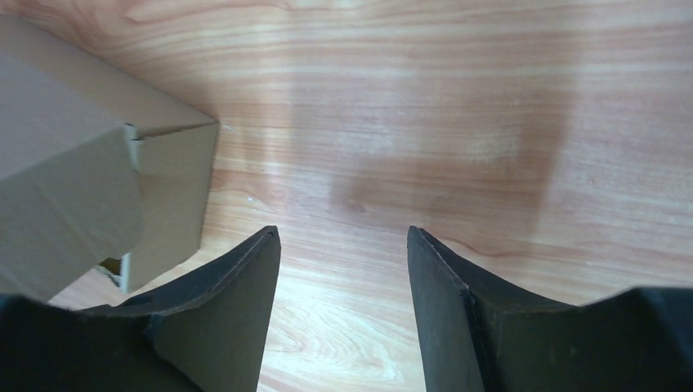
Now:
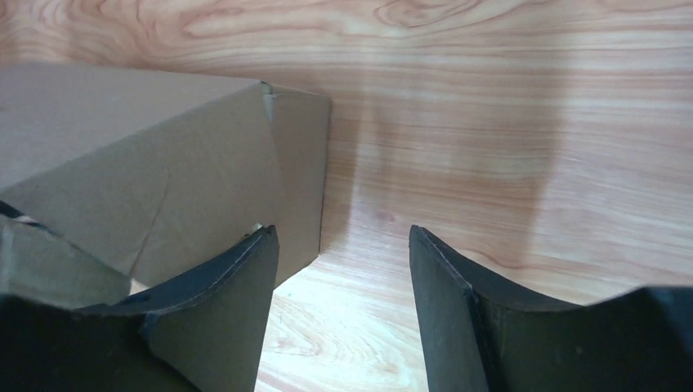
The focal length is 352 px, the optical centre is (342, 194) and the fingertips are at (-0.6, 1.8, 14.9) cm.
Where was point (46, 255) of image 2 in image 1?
out of view
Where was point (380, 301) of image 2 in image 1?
[358, 295]
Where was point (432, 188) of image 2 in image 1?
[400, 174]
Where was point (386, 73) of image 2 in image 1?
[341, 49]
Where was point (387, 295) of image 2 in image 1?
[365, 289]
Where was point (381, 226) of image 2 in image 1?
[352, 218]
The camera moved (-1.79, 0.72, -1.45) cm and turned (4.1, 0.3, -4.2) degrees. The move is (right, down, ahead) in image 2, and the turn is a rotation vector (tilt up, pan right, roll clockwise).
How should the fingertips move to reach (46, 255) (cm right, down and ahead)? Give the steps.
Match in image 1: out of view, so can't triangulate
Estimated depth: about 8.5 cm
Right of the camera = (x - centre x) * depth / focal length = (46 - 342) * 8.5 / 352 = -7.1 cm
Down from the camera = (y - centre y) * depth / focal length = (255 - 194) * 8.5 / 352 = 1.5 cm
From the fingertips = (right, down, depth) - fingertips = (-7.1, 1.5, 8.5) - (-0.6, 1.8, 14.9) = (-6.5, -0.3, -6.4) cm
Between the fingers? no
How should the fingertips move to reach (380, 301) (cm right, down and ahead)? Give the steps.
Match in image 1: (358, 295)
Lens distortion: small
Without the rotation = (358, 295) rotated by (-4.1, -0.3, 4.2) degrees = (348, 324)
Parallax in x = 348 - 380 = -32 px
Pixels from centre = 348 - 342 = 6 px
Depth = (focal length * move right - pixels from centre * move ahead) / parallax = (352 * (-1.79) - 6 * (-1.45)) / (-32) = (-630.08 - (-8.7)) / (-32) = -621.38 / (-32) = 19.4 cm
Right of the camera = (x - centre x) * depth / focal length = (380 - 342) * 19.4 / 352 = 2.1 cm
Down from the camera = (y - centre y) * depth / focal length = (301 - 194) * 19.4 / 352 = 5.9 cm
From the fingertips = (right, down, depth) - fingertips = (2.1, 5.9, 19.4) - (-0.6, 1.8, 14.9) = (2.7, 4.1, 4.5) cm
Between the fingers? no
